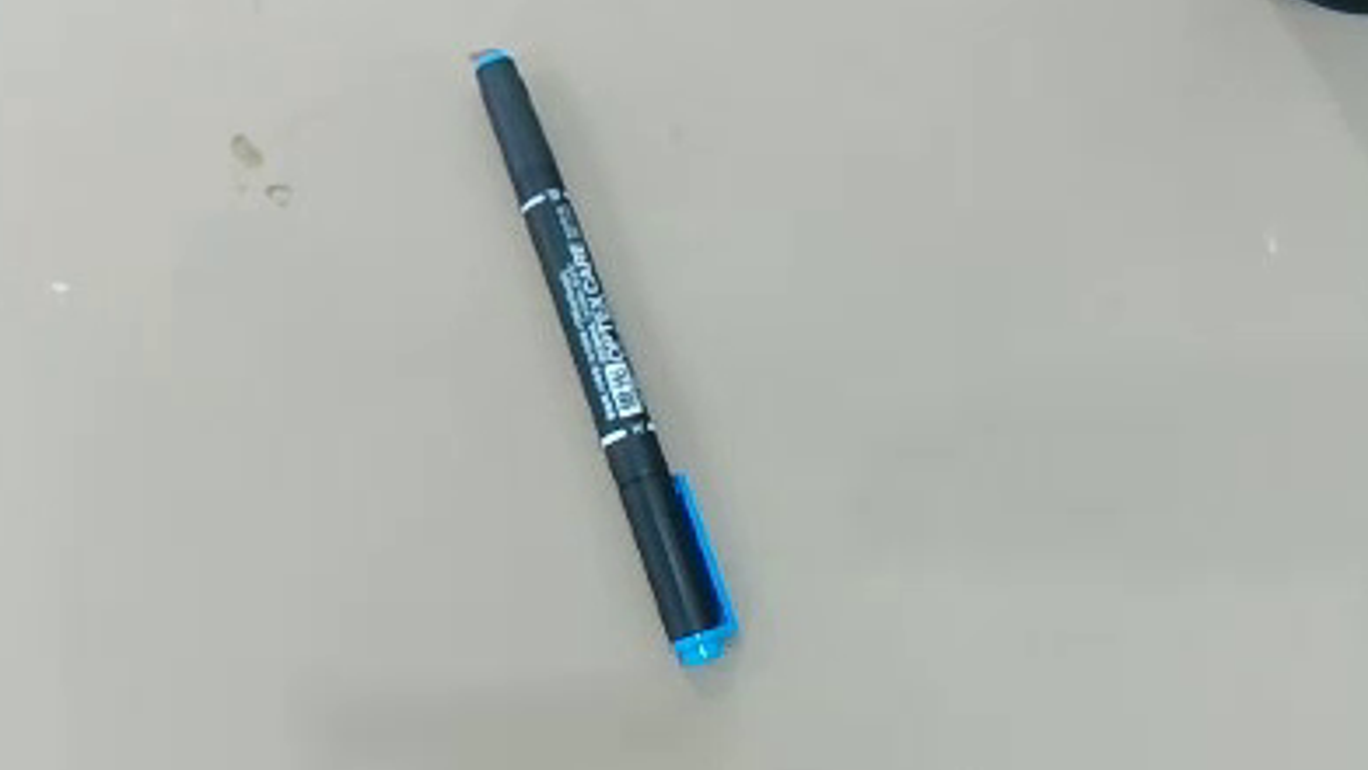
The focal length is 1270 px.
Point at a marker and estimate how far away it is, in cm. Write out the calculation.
Position in the image: (659, 505)
Opposite edges: (503, 53), (712, 659)
Span in the image = √((712 − 503)² + (659 − 53)²) = 641 px
Real span ≈ 13.2 cm
Distance = focal length × real span ÷ span in the image = 1270 × 13.2 ÷ 641 = 26.2 cm
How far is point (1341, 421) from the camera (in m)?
0.230
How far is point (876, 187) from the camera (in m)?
0.250
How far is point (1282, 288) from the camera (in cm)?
23.5
